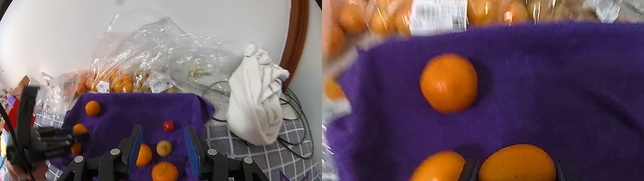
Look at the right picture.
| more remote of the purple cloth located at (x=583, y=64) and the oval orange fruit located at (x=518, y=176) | purple cloth |
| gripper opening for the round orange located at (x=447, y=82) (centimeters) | 4.1 |
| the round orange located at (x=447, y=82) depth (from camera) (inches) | 6.5 |
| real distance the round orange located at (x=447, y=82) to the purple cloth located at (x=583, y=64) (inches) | 5.0 |
